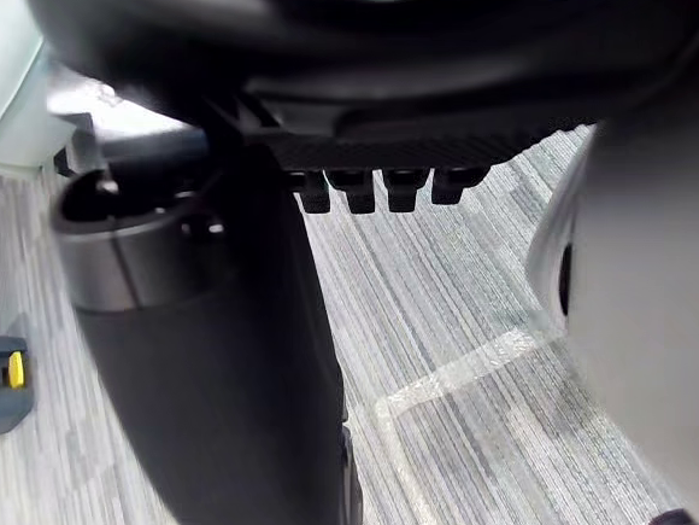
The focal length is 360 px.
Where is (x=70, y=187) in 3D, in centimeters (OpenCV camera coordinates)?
(-4.3, -1.2, 5.8)

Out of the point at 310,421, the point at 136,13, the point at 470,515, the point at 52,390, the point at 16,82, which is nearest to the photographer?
the point at 136,13

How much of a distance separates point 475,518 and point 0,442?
1597 mm

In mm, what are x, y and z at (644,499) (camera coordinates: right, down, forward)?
(368, 295, 434)

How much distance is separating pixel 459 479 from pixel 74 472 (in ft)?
3.508

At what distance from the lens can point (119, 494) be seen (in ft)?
2.988

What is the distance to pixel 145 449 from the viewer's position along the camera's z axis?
63 mm

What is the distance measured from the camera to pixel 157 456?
0.063 meters

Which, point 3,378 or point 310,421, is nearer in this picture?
point 310,421

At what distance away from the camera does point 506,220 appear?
56.2 centimetres

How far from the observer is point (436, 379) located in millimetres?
581

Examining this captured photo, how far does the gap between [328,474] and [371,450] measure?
619mm

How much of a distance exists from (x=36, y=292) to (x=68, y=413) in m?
0.482

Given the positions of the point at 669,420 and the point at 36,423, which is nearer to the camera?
the point at 669,420

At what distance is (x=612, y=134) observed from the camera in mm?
73

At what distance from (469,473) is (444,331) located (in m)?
0.209

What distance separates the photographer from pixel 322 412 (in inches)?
2.53

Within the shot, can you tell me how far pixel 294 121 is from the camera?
0.185 ft

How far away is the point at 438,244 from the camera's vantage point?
0.612m

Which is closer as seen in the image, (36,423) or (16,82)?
(16,82)

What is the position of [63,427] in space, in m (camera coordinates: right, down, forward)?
(-0.830, 0.479, 1.080)

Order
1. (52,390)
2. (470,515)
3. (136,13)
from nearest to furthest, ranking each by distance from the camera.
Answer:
(136,13), (470,515), (52,390)

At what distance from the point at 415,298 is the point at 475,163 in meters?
0.562
